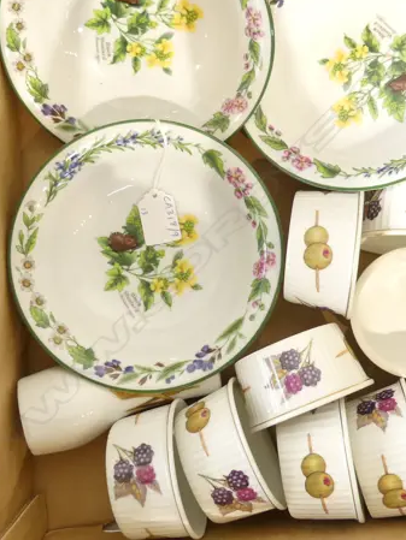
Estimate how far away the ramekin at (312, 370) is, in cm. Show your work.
Endpoints: (245, 404), (357, 359)
Actual size ≈ 7.8 cm
Apparent size = √((357 − 245)² + (404 − 359)²) = 121 px
Focal length ≈ 870 px
Depth = focal length × actual size / apparent size = 870 × 7.8 / 121 = 56.1 cm
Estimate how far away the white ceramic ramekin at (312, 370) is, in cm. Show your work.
Endpoints: (244, 400), (355, 355)
Actual size ≈ 7.7 cm
Apparent size = √((355 − 244)² + (400 − 355)²) = 120 px
Depth = focal length × actual size / apparent size = 870 × 7.7 / 120 = 55.8 cm
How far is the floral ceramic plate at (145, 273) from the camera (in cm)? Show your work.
Endpoints: (8, 256), (282, 256)
Actual size ≈ 17.4 cm
Apparent size = 282 − 8 = 274 px
Depth = focal length × actual size / apparent size = 870 × 17.4 / 274 = 55.2 cm
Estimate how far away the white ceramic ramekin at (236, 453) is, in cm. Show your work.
Endpoints: (231, 378), (283, 510)
Actual size ≈ 8.8 cm
Apparent size = √((283 − 231)² + (510 − 378)²) = 142 px
Depth = focal length × actual size / apparent size = 870 × 8.8 / 142 = 53.9 cm
